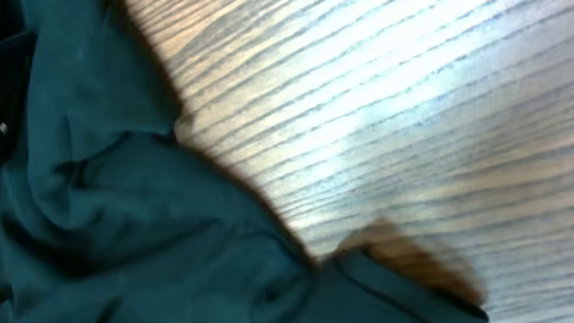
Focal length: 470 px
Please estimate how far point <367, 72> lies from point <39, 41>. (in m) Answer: ~0.188 m
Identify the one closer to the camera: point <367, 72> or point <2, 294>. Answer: point <367, 72>
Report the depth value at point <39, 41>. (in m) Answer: ~0.269 m
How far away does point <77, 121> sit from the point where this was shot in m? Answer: ~0.264 m
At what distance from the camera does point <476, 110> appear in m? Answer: ~0.229 m
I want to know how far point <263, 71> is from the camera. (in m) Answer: ~0.259 m
